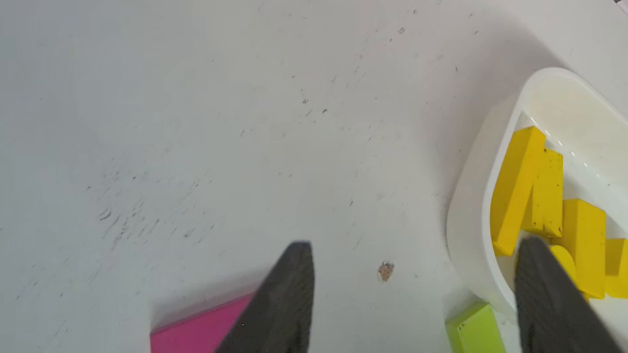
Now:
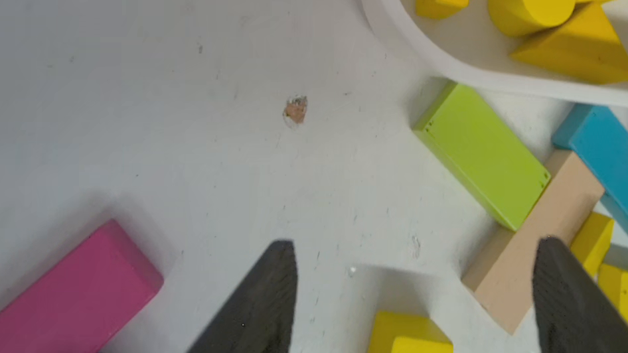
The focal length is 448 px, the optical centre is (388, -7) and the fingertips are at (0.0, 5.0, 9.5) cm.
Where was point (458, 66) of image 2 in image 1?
[505, 288]
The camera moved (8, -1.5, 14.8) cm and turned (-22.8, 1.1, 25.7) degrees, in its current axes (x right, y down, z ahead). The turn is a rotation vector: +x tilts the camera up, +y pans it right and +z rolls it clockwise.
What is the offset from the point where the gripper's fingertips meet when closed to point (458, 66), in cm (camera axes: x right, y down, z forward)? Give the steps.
Match in image 1: (505, 288)
Lens distortion: small, but non-square pixels can throw off triangulation
Depth ≈ 15.1 cm
Right of the camera ≈ 2.3 cm
Down from the camera ≈ 2.3 cm
Offset = (right, down, depth) - fingertips = (2.3, 2.3, 15.1) - (0.0, 5.0, 9.5) = (2.3, -2.7, 5.6) cm
If I closed now, would that point be between the fingertips? no
